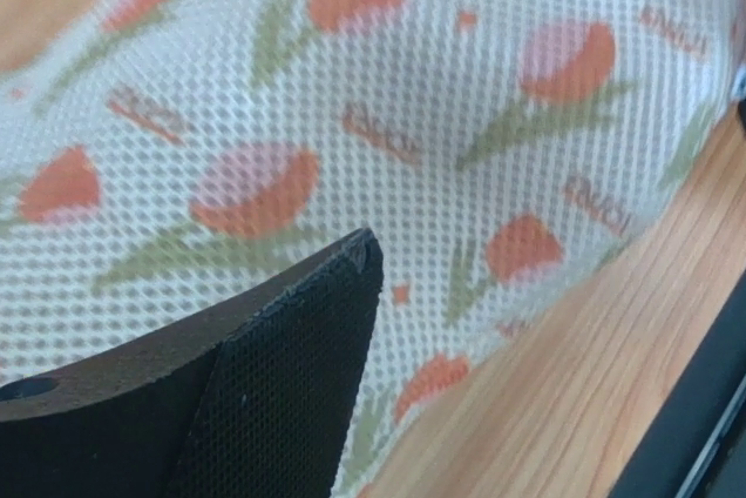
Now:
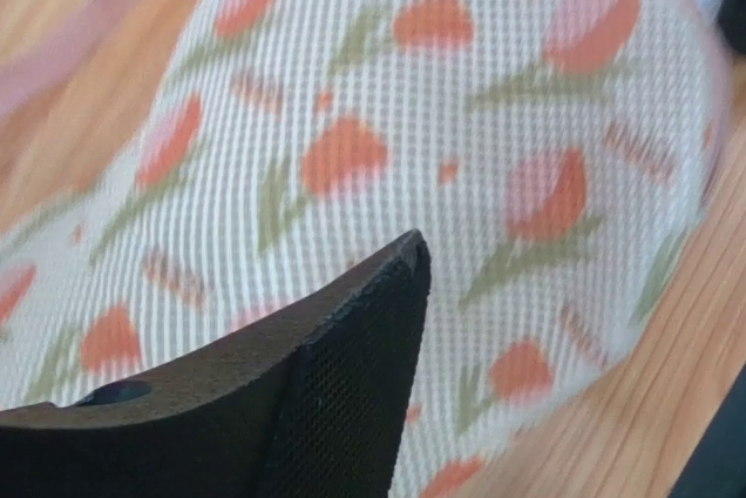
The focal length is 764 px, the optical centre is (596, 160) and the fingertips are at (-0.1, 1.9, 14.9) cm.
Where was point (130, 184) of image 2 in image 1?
[92, 36]
